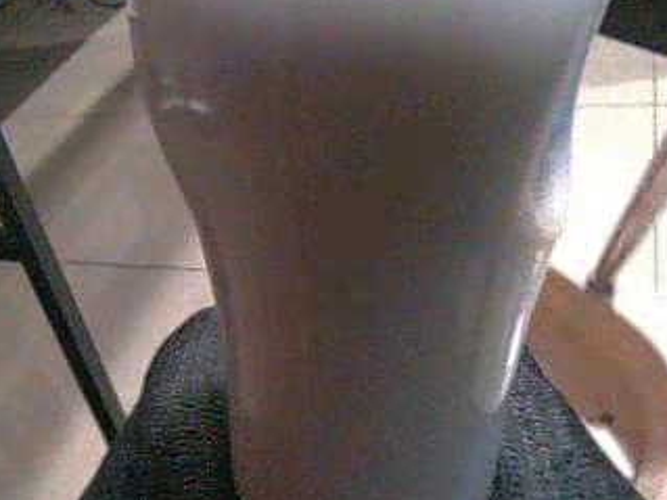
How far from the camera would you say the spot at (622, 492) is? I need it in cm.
6.7 centimetres.
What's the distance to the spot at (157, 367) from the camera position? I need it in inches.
3.0 inches.
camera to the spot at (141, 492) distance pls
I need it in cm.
6.1 centimetres.
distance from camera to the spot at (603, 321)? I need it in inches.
20.5 inches.
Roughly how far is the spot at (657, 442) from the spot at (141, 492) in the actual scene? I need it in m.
0.490 metres.
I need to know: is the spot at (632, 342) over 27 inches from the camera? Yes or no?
No.
